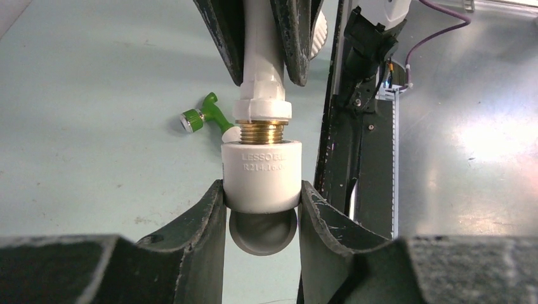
**Question:** If a banner gradually covered the image from the bottom up, which of the white fitting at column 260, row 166 or the green faucet would be hidden first?
Options: the green faucet | the white fitting
**Answer:** the white fitting

**Question:** Advising a photographer using on-camera flash on two matching objects: which risks being overexposed, the white fitting or the green faucet?
Options: the green faucet | the white fitting
**Answer:** the white fitting

